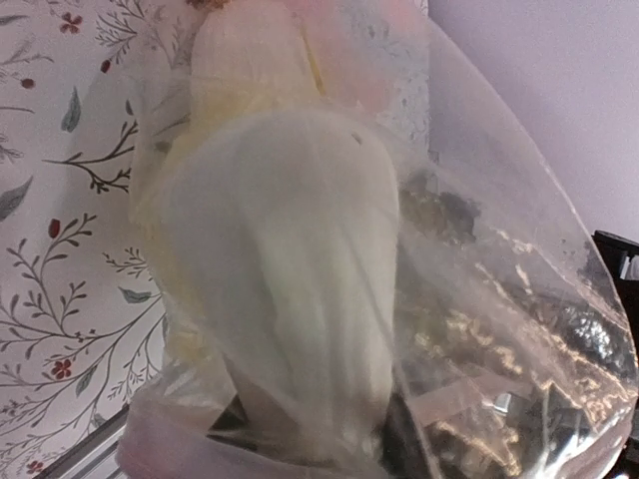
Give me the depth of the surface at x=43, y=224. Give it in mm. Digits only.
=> 153
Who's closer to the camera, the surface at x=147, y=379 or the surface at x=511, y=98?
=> surface at x=147, y=379
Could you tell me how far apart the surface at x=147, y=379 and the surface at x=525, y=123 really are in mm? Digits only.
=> 757
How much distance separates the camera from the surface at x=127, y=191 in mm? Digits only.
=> 197
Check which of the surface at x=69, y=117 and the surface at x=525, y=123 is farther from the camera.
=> surface at x=525, y=123
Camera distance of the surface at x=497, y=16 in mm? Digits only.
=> 520
